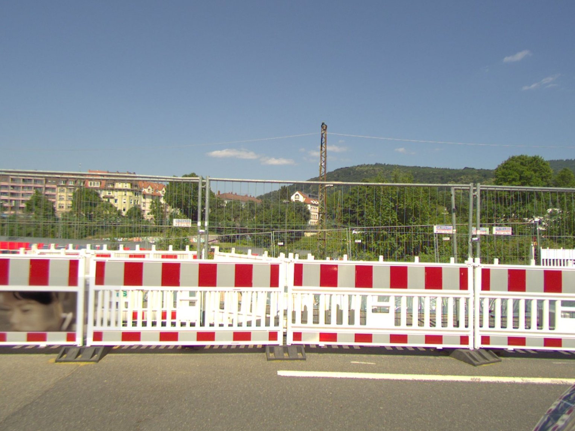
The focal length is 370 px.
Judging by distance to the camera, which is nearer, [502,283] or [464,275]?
[502,283]

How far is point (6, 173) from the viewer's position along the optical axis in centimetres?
449

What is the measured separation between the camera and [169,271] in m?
23.6

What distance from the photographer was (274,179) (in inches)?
185

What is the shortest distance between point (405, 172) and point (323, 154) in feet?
34.3

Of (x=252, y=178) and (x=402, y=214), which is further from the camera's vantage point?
(x=402, y=214)

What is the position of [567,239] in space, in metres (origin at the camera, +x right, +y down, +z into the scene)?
(13.79, 1.15, 19.17)

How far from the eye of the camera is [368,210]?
72.5 feet

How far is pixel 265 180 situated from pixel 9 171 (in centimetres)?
312

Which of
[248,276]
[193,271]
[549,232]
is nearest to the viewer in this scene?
[248,276]

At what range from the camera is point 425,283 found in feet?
46.4

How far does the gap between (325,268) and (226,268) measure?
20.8 ft

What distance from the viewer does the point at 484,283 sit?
13.5 m

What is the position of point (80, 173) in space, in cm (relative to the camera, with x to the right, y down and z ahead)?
(-4038, -780, 7101)

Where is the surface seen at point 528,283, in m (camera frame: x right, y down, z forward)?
(7.83, 2.14, 12.59)

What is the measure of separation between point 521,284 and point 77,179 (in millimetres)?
75864

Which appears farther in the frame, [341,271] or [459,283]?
[341,271]

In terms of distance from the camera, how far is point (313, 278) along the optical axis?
15.3m

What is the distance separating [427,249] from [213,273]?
12156 mm

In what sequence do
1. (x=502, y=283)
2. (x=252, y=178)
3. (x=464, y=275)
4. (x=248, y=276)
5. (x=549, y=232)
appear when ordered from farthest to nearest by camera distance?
(x=549, y=232) > (x=248, y=276) > (x=464, y=275) > (x=502, y=283) > (x=252, y=178)

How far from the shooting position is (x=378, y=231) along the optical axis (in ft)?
70.9

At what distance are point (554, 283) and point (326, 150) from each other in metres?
21.5

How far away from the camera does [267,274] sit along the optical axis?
18693mm
